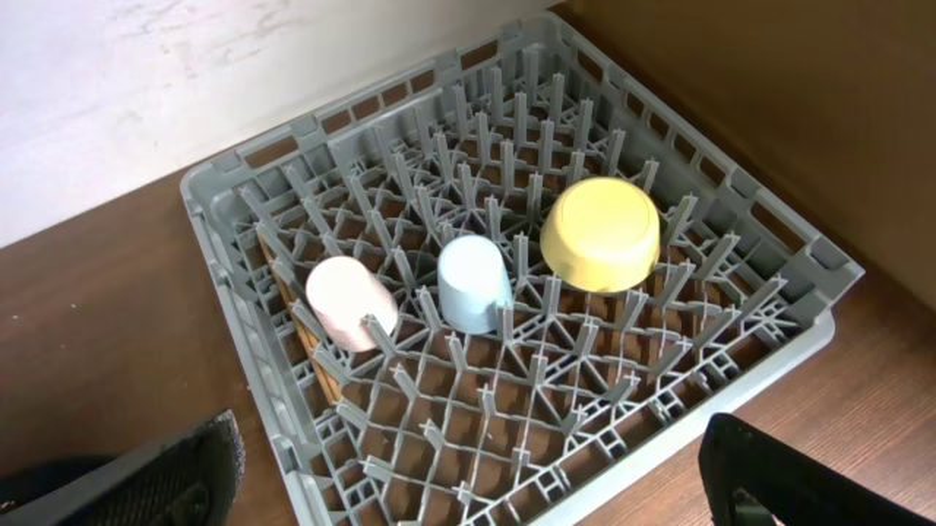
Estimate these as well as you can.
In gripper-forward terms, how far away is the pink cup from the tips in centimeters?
30

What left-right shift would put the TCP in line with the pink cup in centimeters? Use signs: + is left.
11

